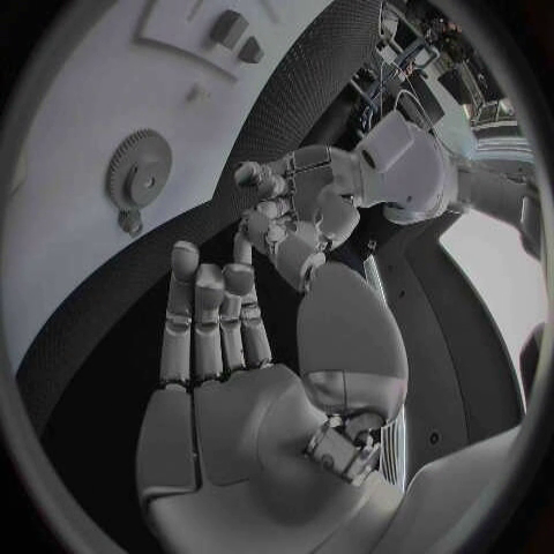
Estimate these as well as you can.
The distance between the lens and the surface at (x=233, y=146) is 20.1 cm.
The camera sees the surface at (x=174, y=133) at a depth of 10.1 cm.
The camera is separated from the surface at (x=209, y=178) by 21.0 cm.
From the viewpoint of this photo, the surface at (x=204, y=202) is 25.0 cm away.
